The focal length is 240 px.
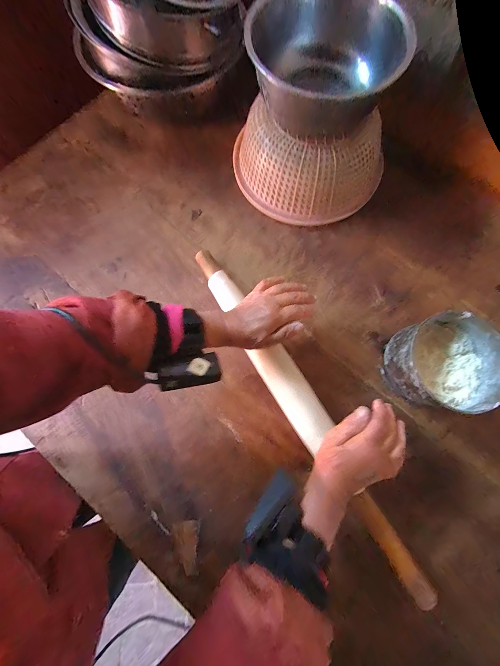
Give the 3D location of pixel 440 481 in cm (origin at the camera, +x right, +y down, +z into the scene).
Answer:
(30.4, 23.5, 37.4)

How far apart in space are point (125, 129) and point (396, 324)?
2.265 feet

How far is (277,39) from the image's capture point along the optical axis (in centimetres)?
37.5

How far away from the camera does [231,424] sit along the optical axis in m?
0.403

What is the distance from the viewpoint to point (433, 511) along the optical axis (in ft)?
1.202

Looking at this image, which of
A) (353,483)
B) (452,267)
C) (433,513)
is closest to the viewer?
(353,483)

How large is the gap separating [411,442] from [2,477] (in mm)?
597

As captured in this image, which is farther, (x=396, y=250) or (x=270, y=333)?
(x=396, y=250)

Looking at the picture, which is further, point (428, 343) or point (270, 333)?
point (428, 343)

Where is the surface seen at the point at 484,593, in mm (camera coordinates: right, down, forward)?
(330, 366, 330)

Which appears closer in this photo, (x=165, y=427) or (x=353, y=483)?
(x=353, y=483)

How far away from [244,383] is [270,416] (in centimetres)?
6.8

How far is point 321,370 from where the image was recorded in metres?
0.412

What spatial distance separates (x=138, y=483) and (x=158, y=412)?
108 millimetres

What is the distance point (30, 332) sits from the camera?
0.655 ft

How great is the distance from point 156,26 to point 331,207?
0.401m

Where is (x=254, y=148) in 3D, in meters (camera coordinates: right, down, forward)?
(0.011, -0.328, 0.426)

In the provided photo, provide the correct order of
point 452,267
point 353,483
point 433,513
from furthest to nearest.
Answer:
point 452,267 → point 433,513 → point 353,483

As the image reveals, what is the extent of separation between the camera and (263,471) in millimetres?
374

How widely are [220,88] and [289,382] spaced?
59.0cm

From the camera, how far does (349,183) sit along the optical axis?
1.368ft

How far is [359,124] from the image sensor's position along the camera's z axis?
1.232 feet

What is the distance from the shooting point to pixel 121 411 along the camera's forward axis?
16.18 inches
